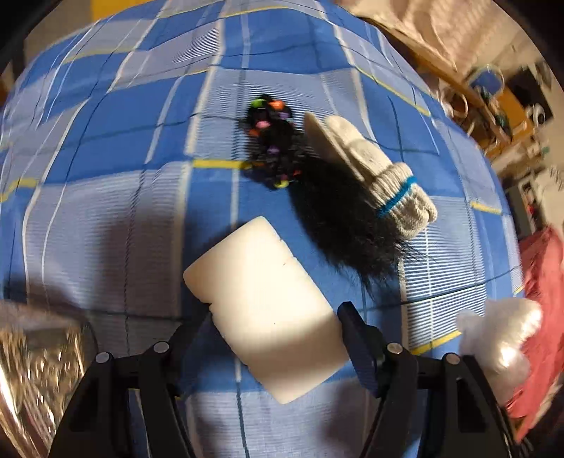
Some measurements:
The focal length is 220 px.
pixel (278, 403) distance from lens	11.9 centimetres.
point-to-point distance pixel (385, 94)–pixel (355, 69)	4.8 centimetres.
farther object (pixel (355, 69) | pixel (173, 232))	Pixel (355, 69).
